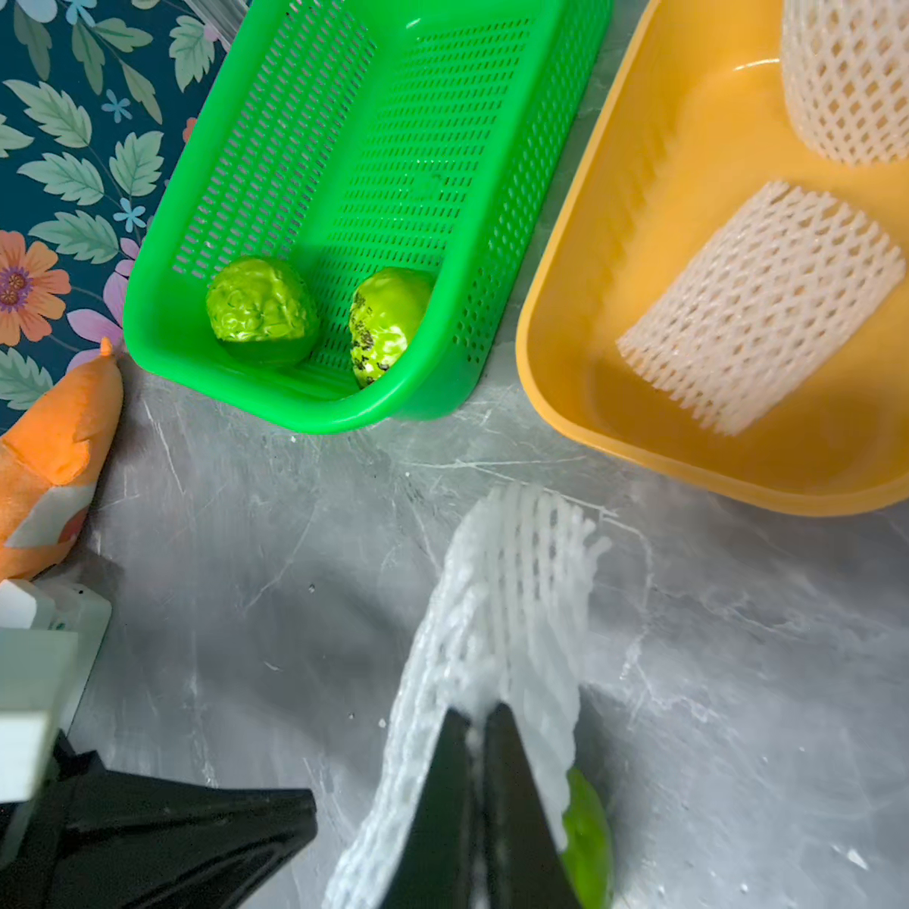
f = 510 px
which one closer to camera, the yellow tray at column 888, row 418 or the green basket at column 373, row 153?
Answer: The yellow tray
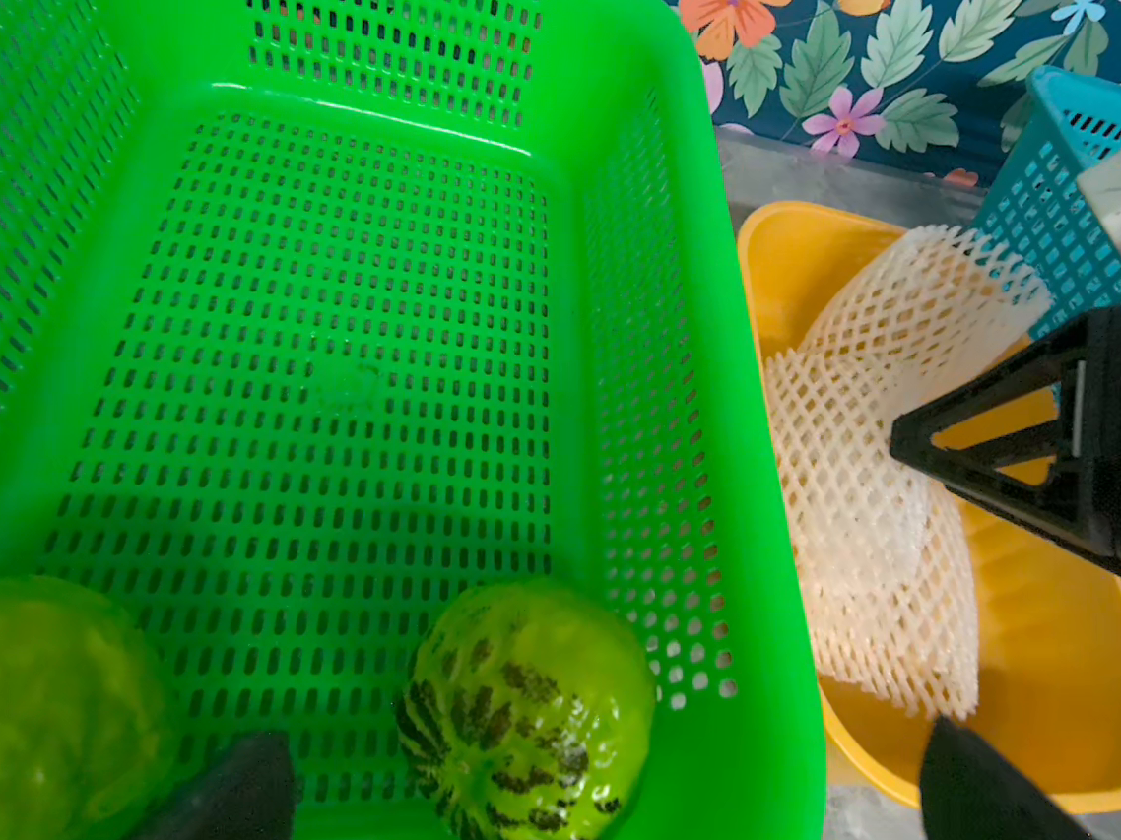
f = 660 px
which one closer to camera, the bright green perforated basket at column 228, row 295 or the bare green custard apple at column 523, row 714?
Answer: The bare green custard apple
